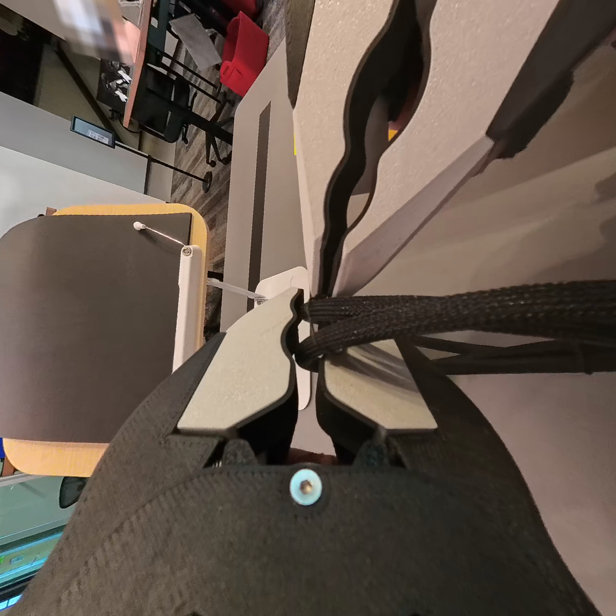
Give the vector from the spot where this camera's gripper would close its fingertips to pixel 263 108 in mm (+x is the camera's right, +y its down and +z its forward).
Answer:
(-103, -448, 452)

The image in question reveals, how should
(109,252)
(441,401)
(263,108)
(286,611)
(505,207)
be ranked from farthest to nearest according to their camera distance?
(263,108) → (109,252) → (505,207) → (441,401) → (286,611)

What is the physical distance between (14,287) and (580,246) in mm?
619

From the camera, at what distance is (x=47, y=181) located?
11.318ft

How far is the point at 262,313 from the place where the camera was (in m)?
0.103

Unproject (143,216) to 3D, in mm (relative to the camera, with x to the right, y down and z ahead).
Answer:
(-221, -122, 346)

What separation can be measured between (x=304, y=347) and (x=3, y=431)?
1.489ft

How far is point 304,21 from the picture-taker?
0.253ft

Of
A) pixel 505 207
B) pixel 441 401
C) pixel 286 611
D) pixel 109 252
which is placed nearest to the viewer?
pixel 286 611

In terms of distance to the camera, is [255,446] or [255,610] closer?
[255,610]

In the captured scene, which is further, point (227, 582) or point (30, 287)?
point (30, 287)

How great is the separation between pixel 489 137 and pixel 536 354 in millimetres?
196

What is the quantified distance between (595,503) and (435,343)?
0.138 m

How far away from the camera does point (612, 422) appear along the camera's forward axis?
167 millimetres

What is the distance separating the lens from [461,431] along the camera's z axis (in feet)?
0.203

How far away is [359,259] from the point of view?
84 millimetres

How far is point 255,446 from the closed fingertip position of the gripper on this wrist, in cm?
8.9

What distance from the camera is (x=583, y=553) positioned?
0.559 feet

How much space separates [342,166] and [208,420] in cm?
8.1

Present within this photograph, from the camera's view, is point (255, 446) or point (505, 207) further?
point (505, 207)

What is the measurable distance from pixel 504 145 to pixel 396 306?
5.1 cm

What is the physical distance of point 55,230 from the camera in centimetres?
35.0

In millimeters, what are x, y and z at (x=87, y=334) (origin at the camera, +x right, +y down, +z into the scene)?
(-275, 33, 322)

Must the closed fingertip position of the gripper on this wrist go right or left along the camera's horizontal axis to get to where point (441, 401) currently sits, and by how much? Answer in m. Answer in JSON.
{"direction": "right", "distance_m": 0.036}

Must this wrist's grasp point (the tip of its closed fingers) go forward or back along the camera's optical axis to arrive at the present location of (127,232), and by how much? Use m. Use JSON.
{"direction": "forward", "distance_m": 0.199}

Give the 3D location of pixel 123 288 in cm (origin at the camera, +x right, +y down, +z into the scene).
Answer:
(-23.5, -2.5, 32.8)

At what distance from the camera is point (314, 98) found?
80 mm
